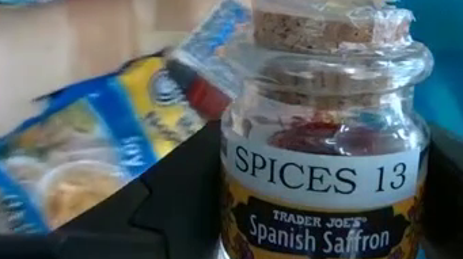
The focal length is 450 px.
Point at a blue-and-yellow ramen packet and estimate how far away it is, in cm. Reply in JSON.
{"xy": [110, 126], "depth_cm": 23.6}
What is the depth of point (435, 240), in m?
0.085
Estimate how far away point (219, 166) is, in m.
0.085
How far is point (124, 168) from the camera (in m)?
0.224
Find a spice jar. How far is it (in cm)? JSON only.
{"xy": [325, 129], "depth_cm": 7.3}
